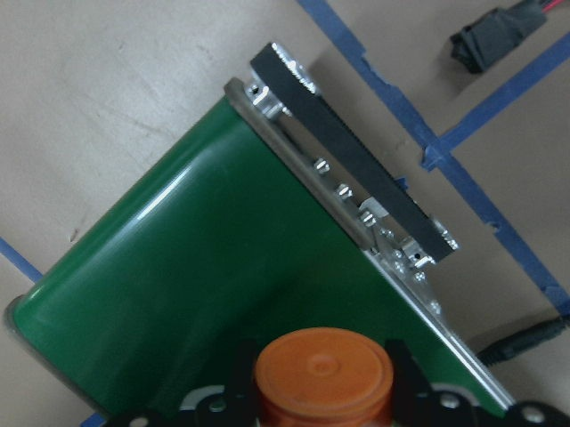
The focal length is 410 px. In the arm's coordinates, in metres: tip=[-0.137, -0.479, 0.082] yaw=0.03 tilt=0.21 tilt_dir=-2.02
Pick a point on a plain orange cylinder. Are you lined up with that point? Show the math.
Plain orange cylinder: at (321, 377)
Where the gripper would land: (323, 269)
Error right in the image ≈ 0.001 m
Error up in the image ≈ 0.012 m (as if seen from straight overhead; perspective puts the point's pixel below the landing spot)
Image right, in the arm's axes = (cos(yaw), sin(yaw)) = (cos(0.03), sin(0.03)) = (1.000, 0.030)
Image up, in the arm's axes = (-sin(yaw), cos(yaw)) = (-0.030, 1.000)
Move = error right × image right + error up × image up = 0.001 × (1.000, 0.030) + 0.012 × (-0.030, 1.000) = (0.001, 0.012) m
Goal = tip + move = (-0.137, -0.479) + (0.001, 0.012) = (-0.136, -0.467) m
Length of the move = √(0.001² + 0.012²) = 0.012 m
Lined up (within 0.02 m)? 0.012 < 0.02, so yes
